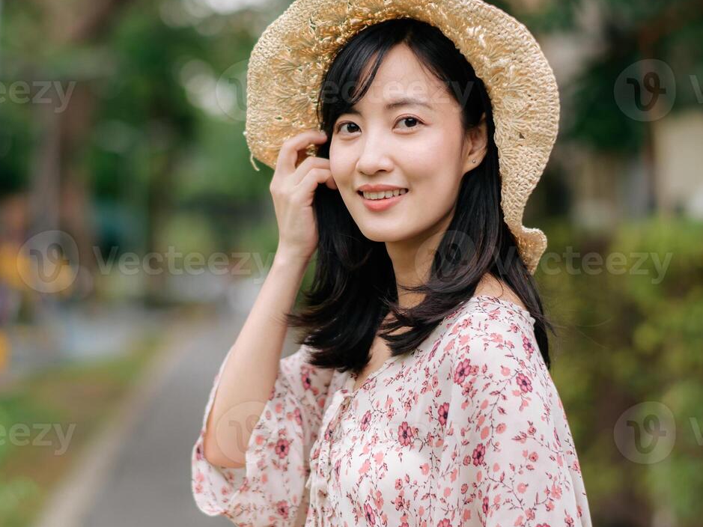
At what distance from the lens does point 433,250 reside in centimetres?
201

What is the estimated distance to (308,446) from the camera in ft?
7.09

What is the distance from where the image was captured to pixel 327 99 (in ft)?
6.89

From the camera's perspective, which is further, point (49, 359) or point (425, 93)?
point (49, 359)

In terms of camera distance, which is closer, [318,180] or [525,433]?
[525,433]

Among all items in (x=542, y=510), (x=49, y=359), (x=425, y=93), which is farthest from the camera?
(x=49, y=359)

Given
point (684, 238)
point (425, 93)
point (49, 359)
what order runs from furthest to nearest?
point (49, 359), point (684, 238), point (425, 93)

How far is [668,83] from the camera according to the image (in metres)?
8.36

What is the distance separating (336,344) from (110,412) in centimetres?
1354

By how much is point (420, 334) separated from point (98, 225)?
4439 centimetres

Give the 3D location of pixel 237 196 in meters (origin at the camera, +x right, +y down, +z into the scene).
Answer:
(-5.76, -3.39, 54.08)

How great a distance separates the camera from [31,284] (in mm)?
22074

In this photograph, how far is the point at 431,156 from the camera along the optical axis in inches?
75.8

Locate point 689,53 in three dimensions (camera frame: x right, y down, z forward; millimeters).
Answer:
(2400, -1491, 7778)

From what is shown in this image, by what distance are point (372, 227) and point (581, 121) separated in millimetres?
6060

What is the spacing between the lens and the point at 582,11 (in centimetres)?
741

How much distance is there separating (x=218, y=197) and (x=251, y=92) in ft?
197

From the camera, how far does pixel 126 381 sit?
19271 millimetres

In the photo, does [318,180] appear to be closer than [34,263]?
Yes

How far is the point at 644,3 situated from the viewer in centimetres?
777

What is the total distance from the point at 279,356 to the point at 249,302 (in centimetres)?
4583

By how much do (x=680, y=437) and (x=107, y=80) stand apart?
15.7 meters

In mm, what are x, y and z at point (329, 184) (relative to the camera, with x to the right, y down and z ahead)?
(-45, -161, 2190)
